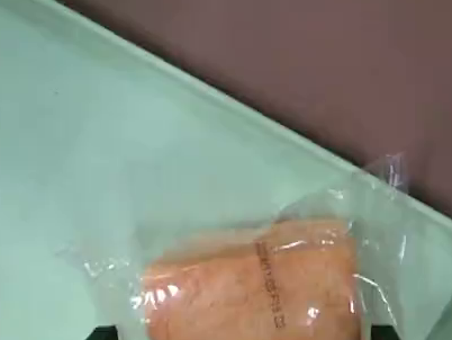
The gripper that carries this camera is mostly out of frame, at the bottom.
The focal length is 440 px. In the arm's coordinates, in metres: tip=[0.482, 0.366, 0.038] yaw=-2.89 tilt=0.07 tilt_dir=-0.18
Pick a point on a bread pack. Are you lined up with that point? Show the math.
Bread pack: pixel (260, 325)
Where the gripper would land: (248, 329)
Offset right in the picture ≈ 0.005 m
Offset up in the picture ≈ 0.005 m
Picture right, in the arm's axes = (cos(yaw), sin(yaw)) = (cos(-2.89), sin(-2.89)) = (-0.969, -0.249)
Picture up, in the arm's axes = (-sin(yaw), cos(yaw)) = (0.249, -0.969)
Move = offset right × picture right + offset up × picture up = 0.005 × (-0.969, -0.249) + 0.005 × (0.249, -0.969) = (-0.004, -0.006) m
Goal = tip + move = (0.482, 0.366) + (-0.004, -0.006) = (0.478, 0.360) m
Distance to move = √((-0.004)² + (-0.006)²) = 0.007 m
Lined up (within 0.02 m)? 0.007 < 0.02, so yes
